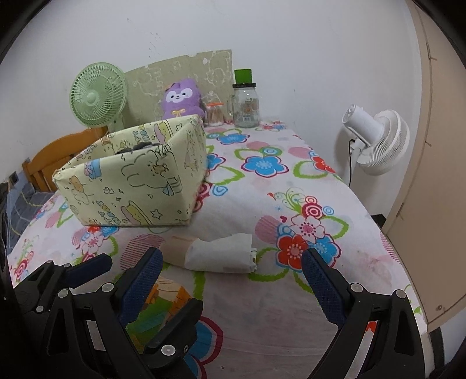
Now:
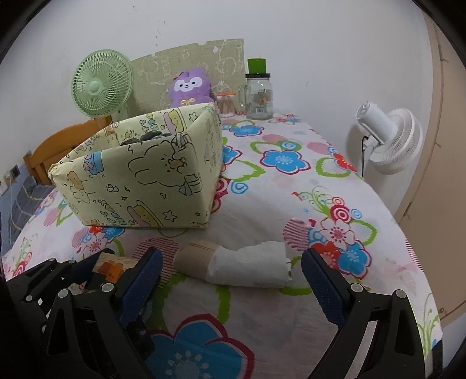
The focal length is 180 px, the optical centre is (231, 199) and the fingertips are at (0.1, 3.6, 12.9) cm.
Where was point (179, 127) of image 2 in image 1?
[167, 137]
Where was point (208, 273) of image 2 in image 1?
[185, 260]
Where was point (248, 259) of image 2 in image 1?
[220, 248]
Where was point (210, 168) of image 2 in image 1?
[191, 173]
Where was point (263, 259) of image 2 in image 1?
[232, 248]
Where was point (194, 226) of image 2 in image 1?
[177, 223]
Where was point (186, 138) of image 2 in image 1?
[167, 148]
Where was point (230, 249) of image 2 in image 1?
[206, 240]
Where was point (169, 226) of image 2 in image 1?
[157, 224]
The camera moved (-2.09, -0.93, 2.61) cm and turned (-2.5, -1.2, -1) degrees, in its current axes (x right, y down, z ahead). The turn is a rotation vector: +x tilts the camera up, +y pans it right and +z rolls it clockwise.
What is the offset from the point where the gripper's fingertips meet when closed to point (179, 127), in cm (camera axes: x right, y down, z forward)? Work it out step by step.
In image 1: (167, 137)
Lens distortion: small
With the camera's turn undone = (167, 137) rotated by (2.5, 1.2, 1) degrees = (171, 127)
Disparity in x = 171 − 179 = -8 px, too small to triangulate
Depth by eye ≈ 25.0 cm
Right of the camera ≈ -8.0 cm
Down from the camera ≈ -11.0 cm
Offset = (right, down, depth) − fingertips = (-8.0, -11.0, 25.0) − (0.1, 3.6, 12.9) = (-8.1, -14.6, 12.1) cm
Would closing now pinch that exact spot? no
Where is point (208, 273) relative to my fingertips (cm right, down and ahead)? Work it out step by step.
In image 1: (185, 260)
Lens distortion: small
With the camera's turn undone = (185, 260) rotated by (2.5, 1.2, 1) degrees = (189, 250)
Disparity in y = 250 − 273 = -23 px
Pixels from centre = 250 − 199 = 51 px
Depth = (focal length × move down − pixels from centre × move ahead) ÷ disparity = (180 × (-0.93) − 51 × 2.61) ÷ (-23) = (-167.4 − 133.11) ÷ (-23) = -300.51 ÷ (-23) = 13.1 cm
Right of the camera ≈ -1.8 cm
Down from the camera ≈ 5.7 cm
Offset = (right, down, depth) − fingertips = (-1.8, 5.7, 13.1) − (0.1, 3.6, 12.9) = (-1.9, 2.1, 0.2) cm
Would closing now pinch that exact spot? no
